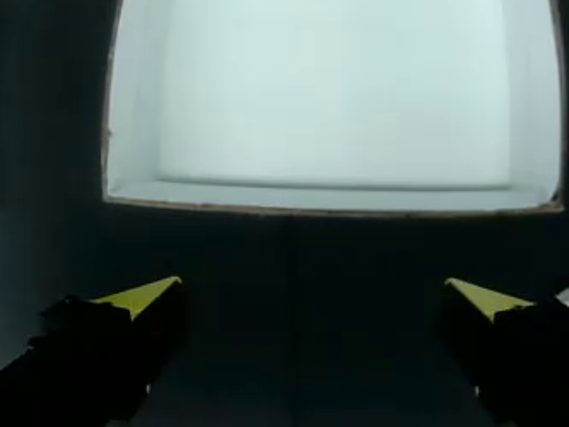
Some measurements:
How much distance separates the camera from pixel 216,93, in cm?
34.0 centimeters from the camera.
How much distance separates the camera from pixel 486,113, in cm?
31.8 centimeters from the camera.
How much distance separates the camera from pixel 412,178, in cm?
33.6 centimeters from the camera.
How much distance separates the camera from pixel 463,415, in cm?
38.4 centimeters from the camera.
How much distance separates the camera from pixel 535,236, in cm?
33.6 centimeters from the camera.
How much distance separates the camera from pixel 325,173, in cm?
34.3 centimeters from the camera.
